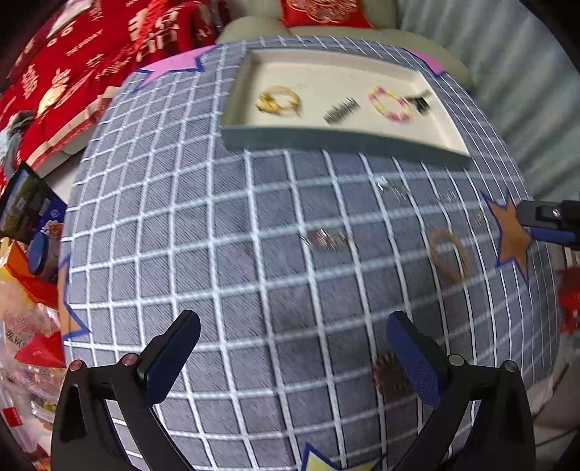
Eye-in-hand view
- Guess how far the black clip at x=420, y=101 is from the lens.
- 9.3 inches
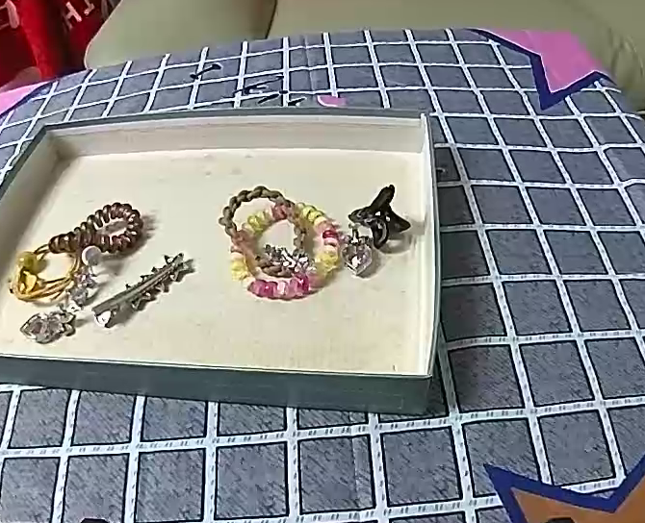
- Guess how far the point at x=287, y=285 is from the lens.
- 12.7 inches
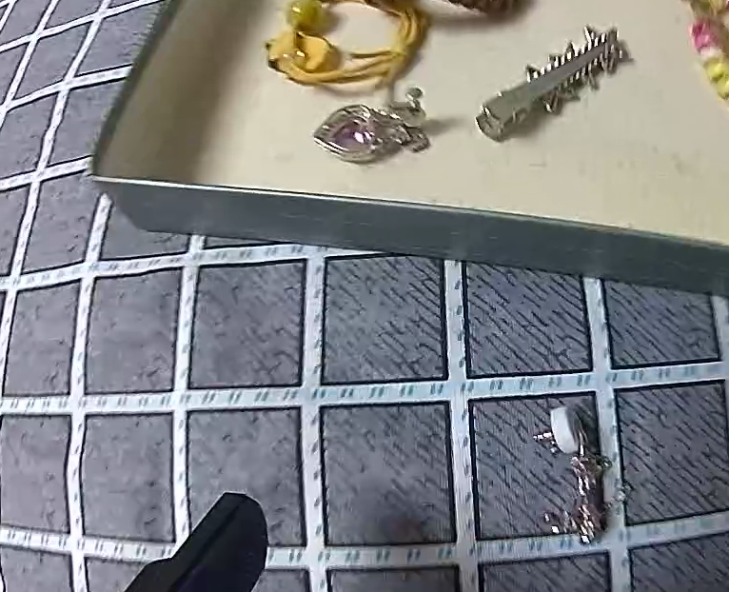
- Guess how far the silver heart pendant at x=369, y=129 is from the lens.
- 6.8 inches
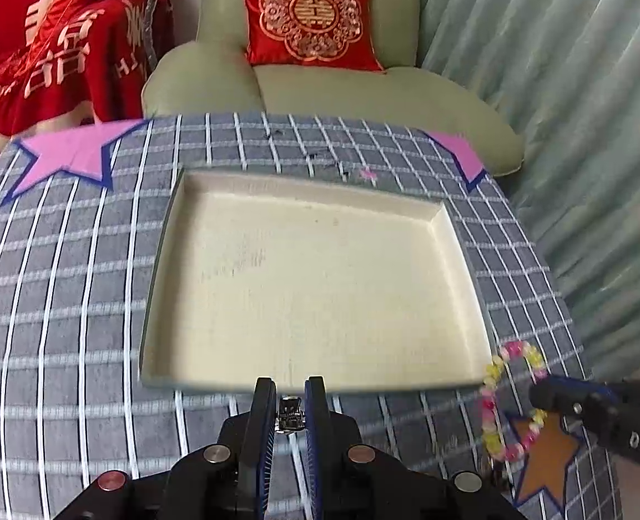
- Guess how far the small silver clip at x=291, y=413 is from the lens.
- 4.7 inches
